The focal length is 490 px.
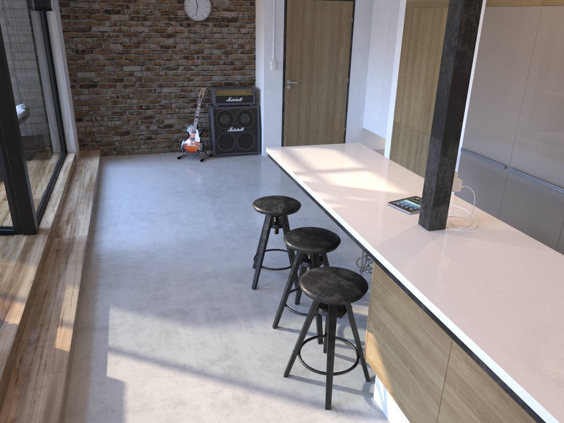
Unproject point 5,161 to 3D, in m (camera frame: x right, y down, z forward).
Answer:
(-2.12, -0.44, 3.74)

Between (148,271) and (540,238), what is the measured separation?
2.98m

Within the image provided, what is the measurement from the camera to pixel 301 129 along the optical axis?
7096 mm

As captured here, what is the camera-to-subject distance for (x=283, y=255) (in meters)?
4.18

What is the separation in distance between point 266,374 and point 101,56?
5.25 m

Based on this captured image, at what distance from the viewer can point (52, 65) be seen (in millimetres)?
5850

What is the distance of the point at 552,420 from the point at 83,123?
6.61 metres

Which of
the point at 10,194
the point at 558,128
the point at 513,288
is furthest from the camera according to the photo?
the point at 10,194

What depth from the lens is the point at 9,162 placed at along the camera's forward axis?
372 centimetres

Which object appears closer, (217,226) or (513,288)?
(513,288)

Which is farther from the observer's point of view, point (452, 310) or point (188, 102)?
point (188, 102)

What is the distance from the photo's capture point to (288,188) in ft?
19.1

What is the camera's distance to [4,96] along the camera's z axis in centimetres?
355

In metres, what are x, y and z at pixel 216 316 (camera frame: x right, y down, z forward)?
(-0.44, 0.66, 3.31)

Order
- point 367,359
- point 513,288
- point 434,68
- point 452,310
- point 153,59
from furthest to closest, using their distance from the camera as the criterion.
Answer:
point 153,59
point 434,68
point 367,359
point 513,288
point 452,310

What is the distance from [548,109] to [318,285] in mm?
2199

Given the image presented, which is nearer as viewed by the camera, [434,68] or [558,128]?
[558,128]

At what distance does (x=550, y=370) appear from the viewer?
58.8 inches

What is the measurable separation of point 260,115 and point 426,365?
5559mm

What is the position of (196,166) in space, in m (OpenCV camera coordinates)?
(-1.15, -0.71, 6.56)

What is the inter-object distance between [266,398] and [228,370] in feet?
1.03

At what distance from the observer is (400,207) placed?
272cm

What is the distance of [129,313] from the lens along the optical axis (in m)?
3.32
